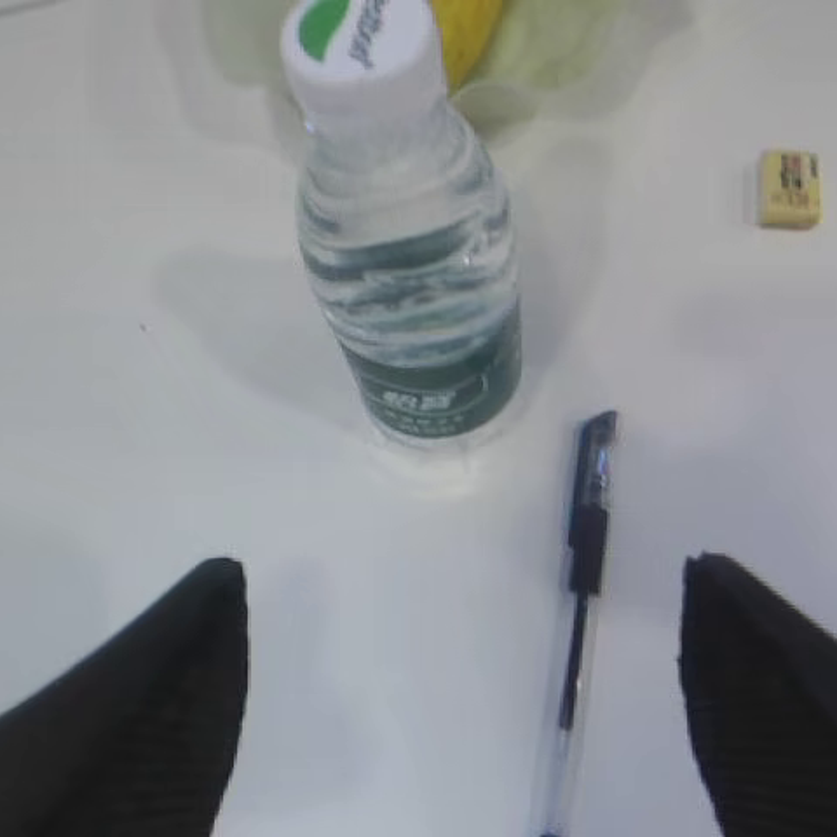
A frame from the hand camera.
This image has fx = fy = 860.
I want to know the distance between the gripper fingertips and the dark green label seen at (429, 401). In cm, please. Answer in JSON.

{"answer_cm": 15}

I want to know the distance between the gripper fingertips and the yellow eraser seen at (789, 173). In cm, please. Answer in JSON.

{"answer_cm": 29}

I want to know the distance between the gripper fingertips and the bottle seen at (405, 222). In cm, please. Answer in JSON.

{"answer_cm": 11}

